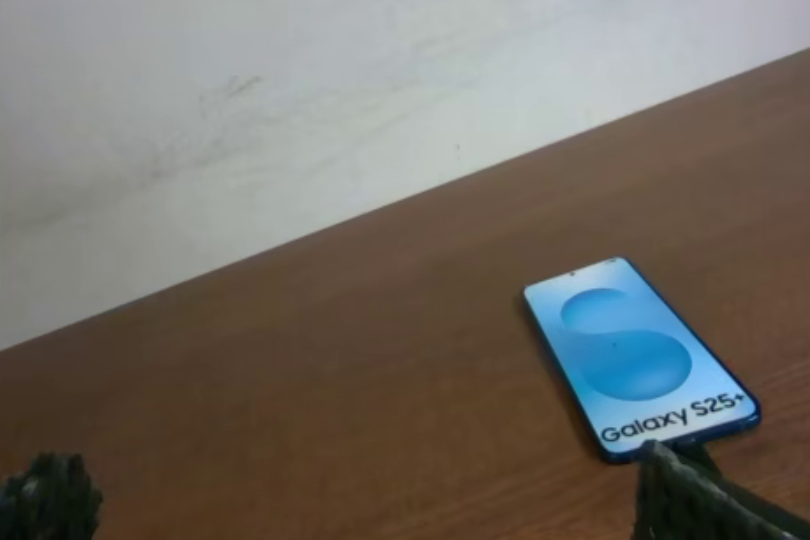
true width of the phone: 2.9 inches.
the phone depth estimate: 11.7 inches.
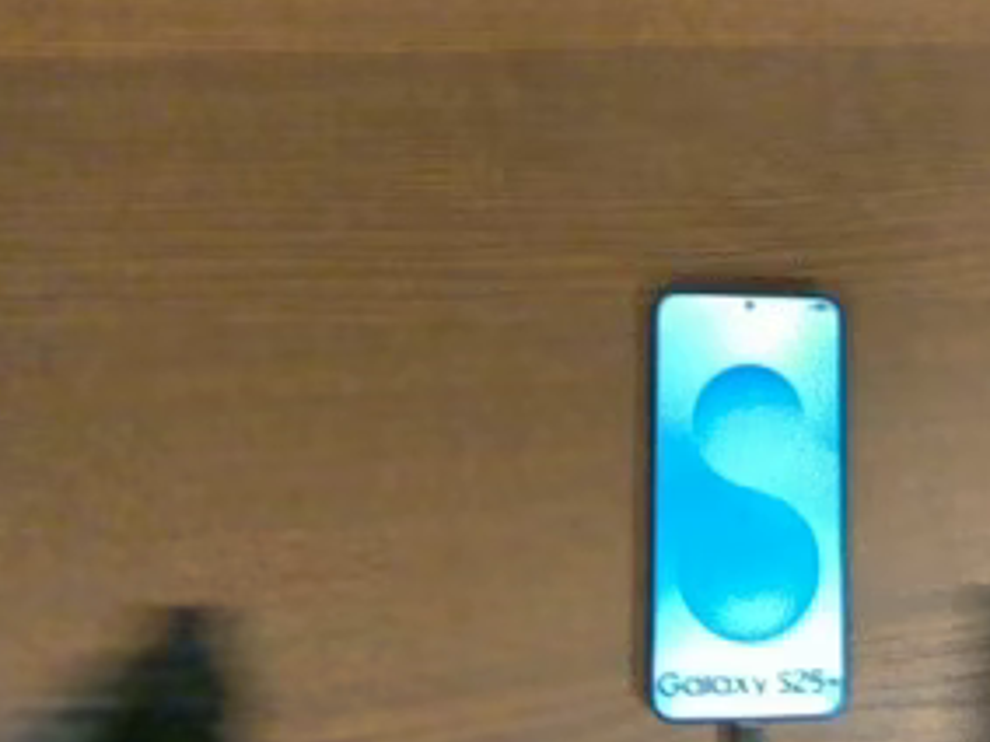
the phone depth estimate: 17.1 inches.
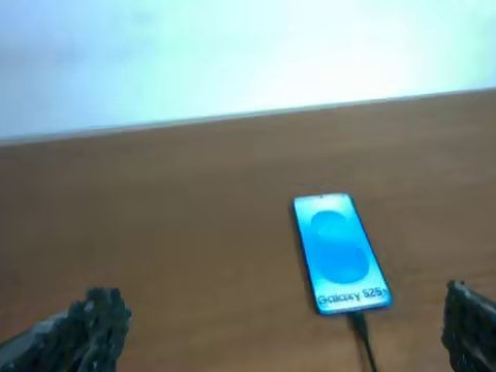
the phone depth estimate: 13.3 inches.
